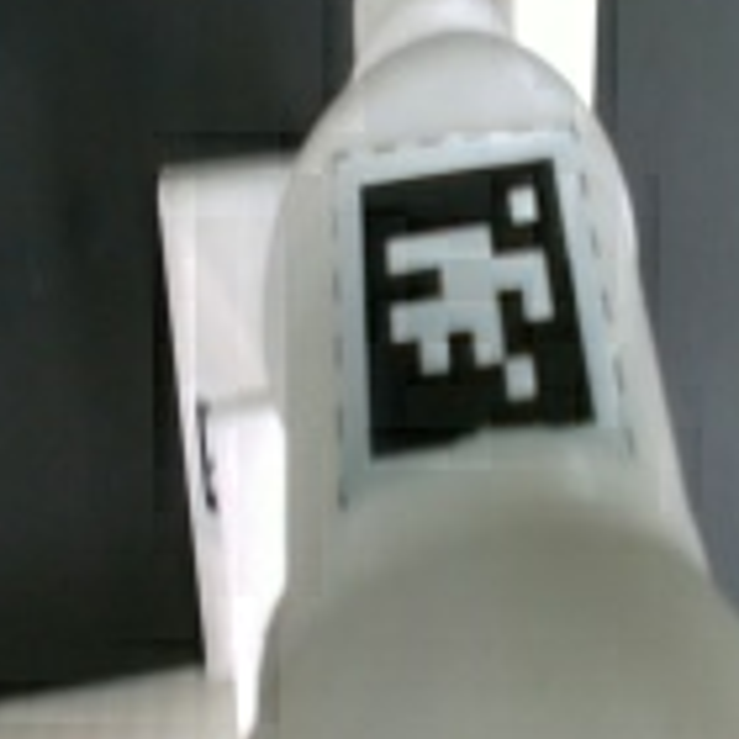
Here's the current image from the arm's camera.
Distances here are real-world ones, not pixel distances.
- I want to know how far the spot at <187, 694> is from the spot at <23, 203>. Spell it out.
- Eighty-nine millimetres
- I want to know how far the spot at <245, 134> is from the spot at <39, 298>. Spell it out.
- Fifty-nine millimetres
- I want to know how far the spot at <13, 97> is from the spot at <688, 44>. Spell it out.
- One hundred eighty-one millimetres
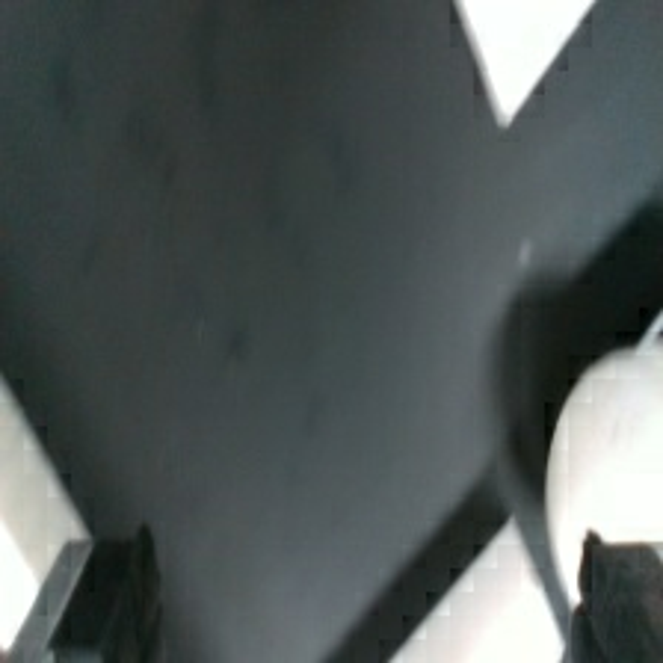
- I want to know how far the spot at <362, 113> is from the spot at <158, 134>. Spell it out.
- Seventy-nine millimetres
- I want to know how far the spot at <386, 131> is from the spot at <554, 161>. Spell it out.
- Sixty-eight millimetres
- I want to know how far the spot at <315, 256> is from the spot at <341, 513>. Spell it out.
- Sixty-seven millimetres
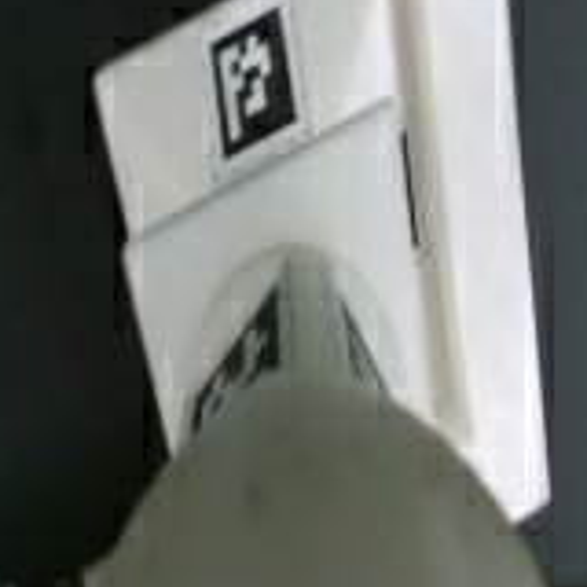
- I want to know how far the spot at <5, 335> is from the spot at <280, 1>. Spell it out.
- One hundred five millimetres
- I want to know how far the spot at <570, 232> is from the spot at <376, 122>. Spell it out.
- One hundred six millimetres
- I want to know how far the spot at <89, 365> is from the spot at <577, 225>. Spell it out.
- One hundred sixty-one millimetres
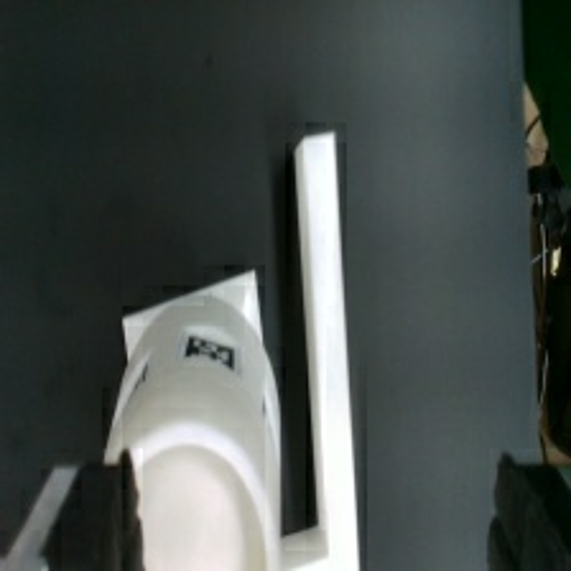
- I want to know how far the spot at <444, 528> is from the spot at <85, 350>. Spell it out.
- Two hundred sixty-seven millimetres
- I want to know how far the spot at <419, 381> is from the spot at <355, 296>. Spell it out.
- Sixty-two millimetres
- I want to know how far the spot at <332, 539> is from the spot at <421, 444>. Spell it out.
- Eighty-five millimetres
